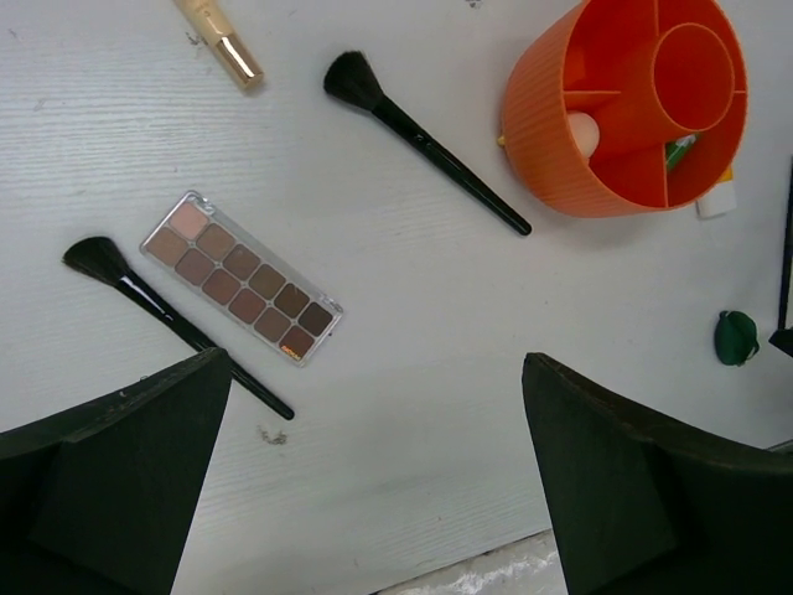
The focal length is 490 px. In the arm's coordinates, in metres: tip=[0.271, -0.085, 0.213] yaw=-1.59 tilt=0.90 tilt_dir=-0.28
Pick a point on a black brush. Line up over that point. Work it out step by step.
Black brush: at (351, 81)
Spot straight below the gripper: (298, 321)
Offset right in the image ≈ 0.033 m
Offset up in the image ≈ 0.163 m
Image right, in the arm's axes = (cos(yaw), sin(yaw)) = (cos(-1.59), sin(-1.59)) = (-0.019, -1.000)
Image up, in the arm's axes = (-sin(yaw), cos(yaw)) = (1.000, -0.019)
Move = offset right · image right + offset up · image up = 0.033 · (-0.019, -1.000) + 0.163 · (1.000, -0.019) = (0.162, -0.036) m
Goal = tip + move = (0.271, -0.085) + (0.162, -0.036) = (0.433, -0.121) m
Distance to move = √(0.162² + (-0.036)²) = 0.166 m
Already lined up (within 0.02 m)? 0.166 ≥ 0.02, so no
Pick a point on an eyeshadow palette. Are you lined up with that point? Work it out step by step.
Eyeshadow palette: at (200, 244)
Spot straight below the gripper: (298, 321)
Offset right in the image ≈ -0.063 m
Offset up in the image ≈ 0.051 m
Image right, in the arm's axes = (cos(yaw), sin(yaw)) = (cos(-1.59), sin(-1.59)) = (-0.019, -1.000)
Image up, in the arm's axes = (-sin(yaw), cos(yaw)) = (1.000, -0.019)
Move = offset right · image right + offset up · image up = -0.063 · (-0.019, -1.000) + 0.051 · (1.000, -0.019) = (0.052, 0.062) m
Goal = tip + move = (0.271, -0.085) + (0.052, 0.062) = (0.323, -0.023) m
Distance to move = √(0.052² + 0.062²) = 0.081 m
Lined up (within 0.02 m)? 0.081 ≥ 0.02, so no
